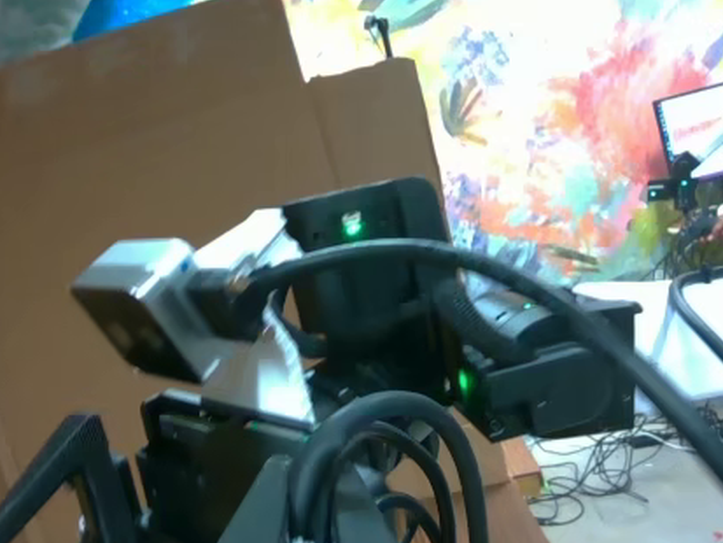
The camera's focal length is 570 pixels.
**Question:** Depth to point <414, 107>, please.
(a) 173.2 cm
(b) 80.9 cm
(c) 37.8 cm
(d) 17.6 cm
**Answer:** (b)

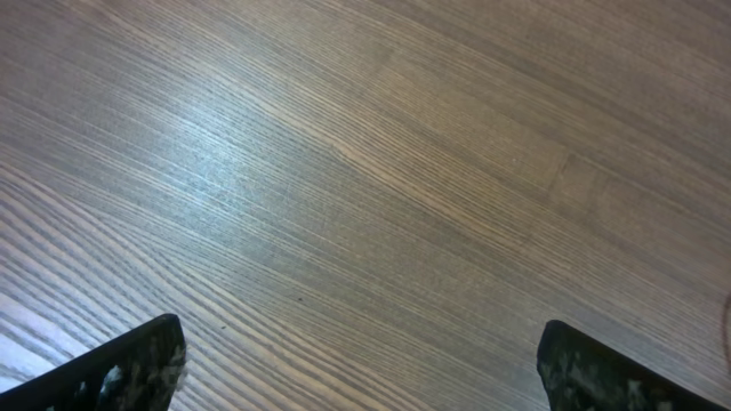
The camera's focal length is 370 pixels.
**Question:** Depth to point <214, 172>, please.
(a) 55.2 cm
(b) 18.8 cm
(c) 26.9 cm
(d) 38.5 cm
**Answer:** (c)

